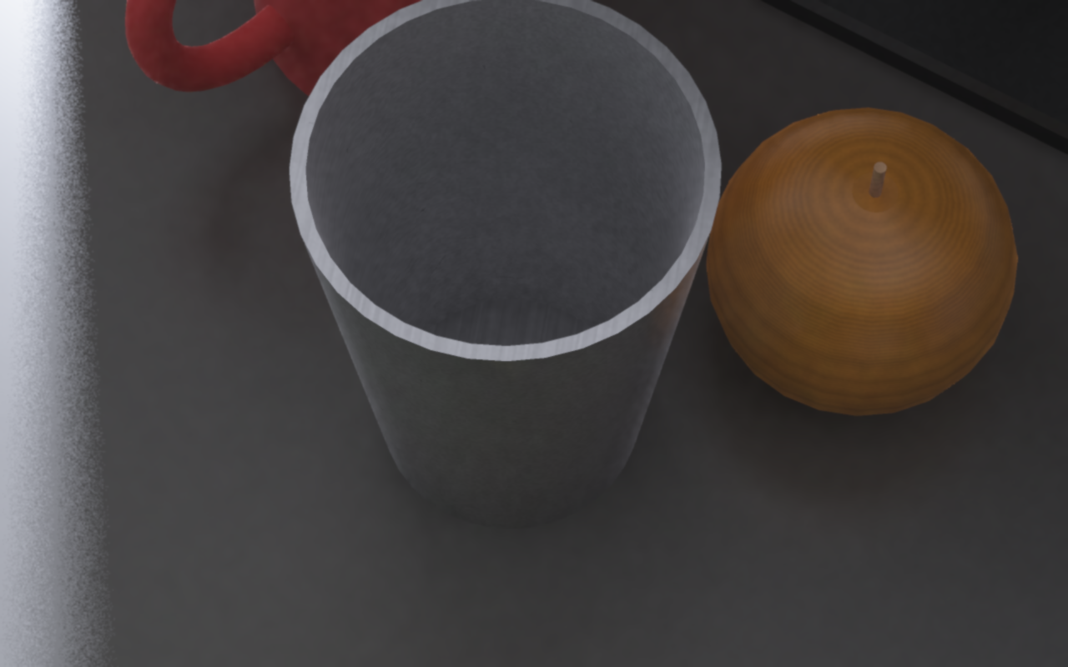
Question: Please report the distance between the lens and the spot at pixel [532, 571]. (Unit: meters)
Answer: about 0.624 m

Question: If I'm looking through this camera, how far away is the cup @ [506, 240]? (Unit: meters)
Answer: about 0.629 m

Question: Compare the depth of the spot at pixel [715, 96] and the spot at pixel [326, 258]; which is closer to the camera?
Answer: the spot at pixel [326, 258]

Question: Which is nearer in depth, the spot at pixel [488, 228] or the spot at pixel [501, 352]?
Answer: the spot at pixel [501, 352]

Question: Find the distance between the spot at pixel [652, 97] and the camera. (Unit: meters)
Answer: about 0.565 m

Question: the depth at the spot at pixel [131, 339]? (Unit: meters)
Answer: about 0.649 m

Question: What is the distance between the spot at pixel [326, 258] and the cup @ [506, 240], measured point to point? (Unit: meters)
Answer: about 0.098 m

